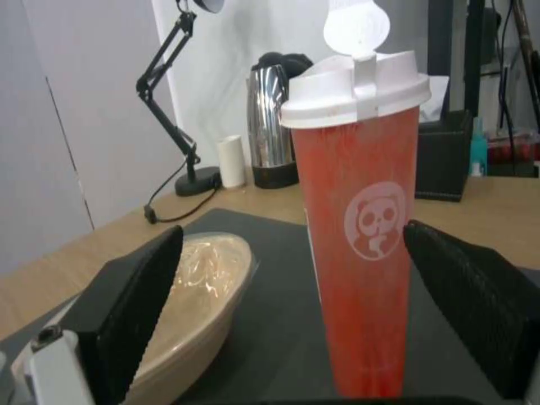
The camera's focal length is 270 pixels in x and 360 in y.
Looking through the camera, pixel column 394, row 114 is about 6 inches away.
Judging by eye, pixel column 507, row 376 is 3 inches from the camera.
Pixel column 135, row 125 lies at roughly 43 inches from the camera.
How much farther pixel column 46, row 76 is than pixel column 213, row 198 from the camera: 9 inches.
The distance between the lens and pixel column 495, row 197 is 18 inches.
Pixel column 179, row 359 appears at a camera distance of 8 inches.
